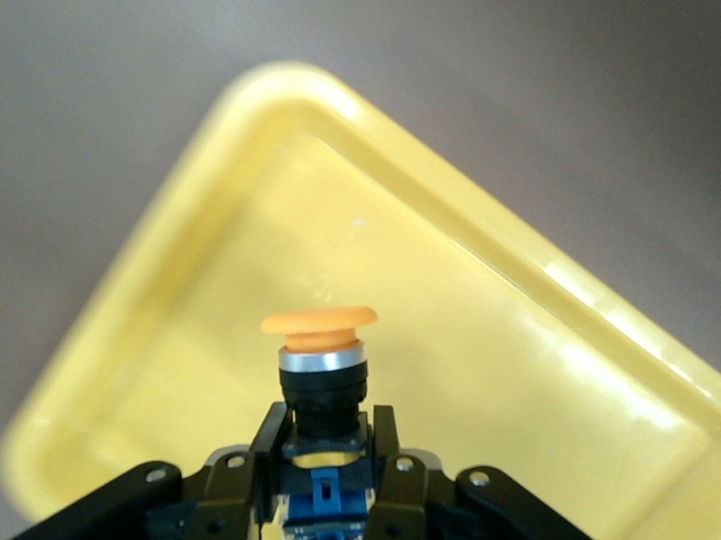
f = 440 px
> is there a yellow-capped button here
yes
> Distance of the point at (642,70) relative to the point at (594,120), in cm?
3.2 cm
